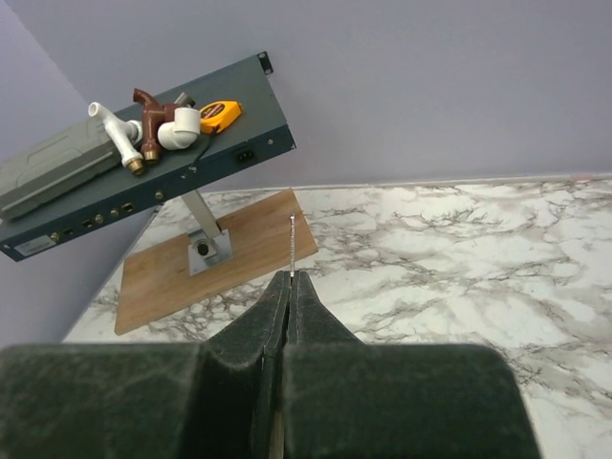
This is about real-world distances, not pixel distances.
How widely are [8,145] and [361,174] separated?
28.87 inches

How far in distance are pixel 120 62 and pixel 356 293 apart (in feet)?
2.275

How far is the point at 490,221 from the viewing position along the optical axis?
682 mm

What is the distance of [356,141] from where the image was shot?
791 millimetres

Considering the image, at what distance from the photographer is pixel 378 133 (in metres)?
0.764

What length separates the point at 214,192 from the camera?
101.8 cm

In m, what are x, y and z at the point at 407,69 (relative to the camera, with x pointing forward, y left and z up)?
(0.655, -0.174, 0.285)

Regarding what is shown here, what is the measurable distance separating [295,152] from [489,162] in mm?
407

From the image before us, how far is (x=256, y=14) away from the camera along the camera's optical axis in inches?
25.81

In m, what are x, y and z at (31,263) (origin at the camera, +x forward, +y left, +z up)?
(0.779, 0.582, -0.067)

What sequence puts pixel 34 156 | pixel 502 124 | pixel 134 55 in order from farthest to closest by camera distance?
pixel 134 55 > pixel 502 124 > pixel 34 156

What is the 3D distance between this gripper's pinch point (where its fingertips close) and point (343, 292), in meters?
0.530

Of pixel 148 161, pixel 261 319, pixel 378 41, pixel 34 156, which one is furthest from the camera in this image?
pixel 378 41

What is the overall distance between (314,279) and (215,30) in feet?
1.644

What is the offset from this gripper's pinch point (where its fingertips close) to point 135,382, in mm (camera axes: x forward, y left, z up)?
(-117, 9, 7)

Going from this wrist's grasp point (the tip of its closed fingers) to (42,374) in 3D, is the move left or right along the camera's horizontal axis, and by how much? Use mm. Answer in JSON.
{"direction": "left", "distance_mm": 17}

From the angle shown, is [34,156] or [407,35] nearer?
[34,156]

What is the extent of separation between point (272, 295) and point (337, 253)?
625 millimetres

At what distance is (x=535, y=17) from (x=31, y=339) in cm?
108.6

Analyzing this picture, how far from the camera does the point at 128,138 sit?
1.719ft

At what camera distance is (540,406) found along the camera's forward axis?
0.461 metres

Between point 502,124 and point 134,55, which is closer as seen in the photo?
point 502,124

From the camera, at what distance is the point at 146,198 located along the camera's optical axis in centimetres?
52.2

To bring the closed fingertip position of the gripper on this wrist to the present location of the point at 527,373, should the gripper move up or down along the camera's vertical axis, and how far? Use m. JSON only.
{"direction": "down", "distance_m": 0.168}

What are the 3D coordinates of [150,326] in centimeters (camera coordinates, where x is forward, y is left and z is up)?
(74.5, 31.5, -18.9)

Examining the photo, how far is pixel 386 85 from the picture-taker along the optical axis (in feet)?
2.253

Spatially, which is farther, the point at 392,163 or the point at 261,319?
the point at 392,163
